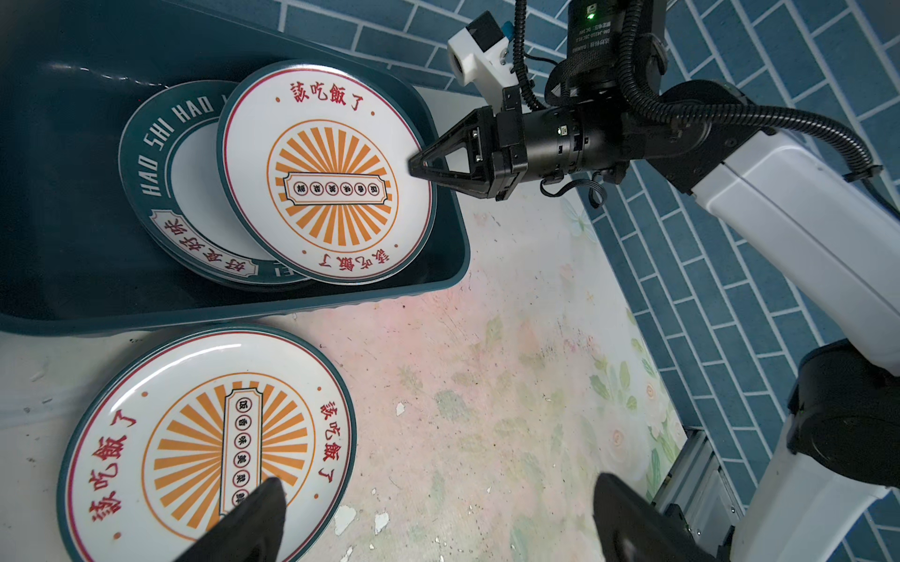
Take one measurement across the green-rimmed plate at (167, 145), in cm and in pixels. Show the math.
Real size: about 15.7 cm
Edges: (162, 90), (233, 285)
Size in pixels = sqrt((233 - 162)^2 + (285 - 90)^2) = 208 px
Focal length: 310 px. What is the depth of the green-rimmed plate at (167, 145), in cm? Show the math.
Distance from the camera = focal length * real size / size in pixels = 310 * 15.7 / 208 = 23.4 cm
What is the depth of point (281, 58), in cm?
30.3
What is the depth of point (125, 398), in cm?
22.1
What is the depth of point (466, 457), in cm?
35.5
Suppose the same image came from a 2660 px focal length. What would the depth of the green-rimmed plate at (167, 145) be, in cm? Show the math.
Distance from the camera = focal length * real size / size in pixels = 2660 * 15.7 / 208 = 200.8 cm
